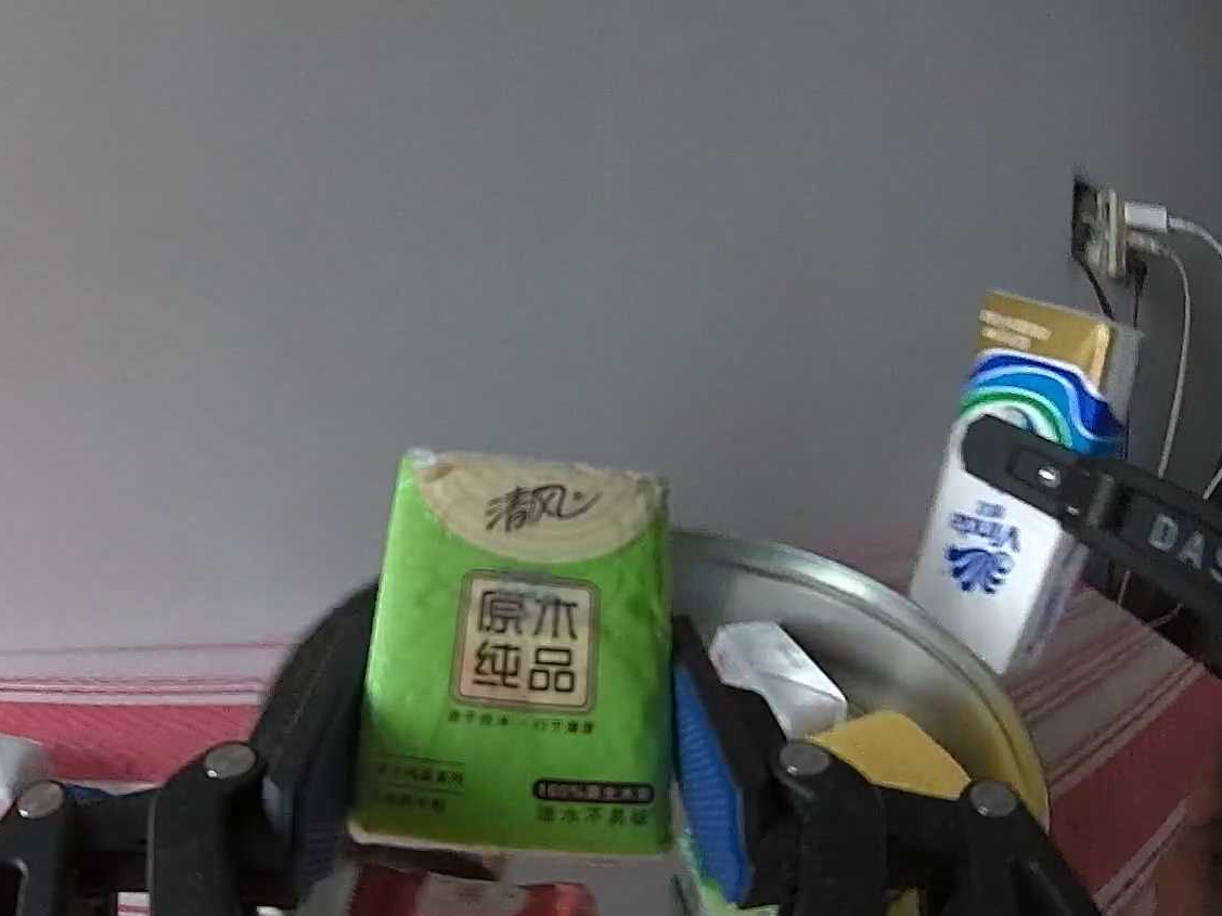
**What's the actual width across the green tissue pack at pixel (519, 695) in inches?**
1.8

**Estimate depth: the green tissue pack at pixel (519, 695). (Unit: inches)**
3.6

